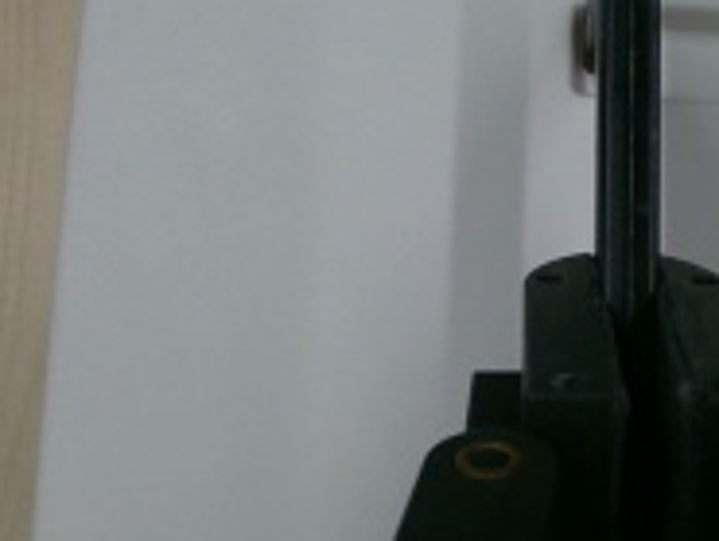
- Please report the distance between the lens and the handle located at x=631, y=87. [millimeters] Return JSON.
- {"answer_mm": 87}
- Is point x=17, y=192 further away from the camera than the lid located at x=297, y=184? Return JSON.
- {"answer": true}
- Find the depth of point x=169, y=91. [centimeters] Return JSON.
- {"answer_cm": 16.5}
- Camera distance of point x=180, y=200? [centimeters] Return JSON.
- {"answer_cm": 16.2}
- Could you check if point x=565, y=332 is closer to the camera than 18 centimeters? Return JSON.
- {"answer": true}
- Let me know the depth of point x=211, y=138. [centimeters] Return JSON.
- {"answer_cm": 16.3}
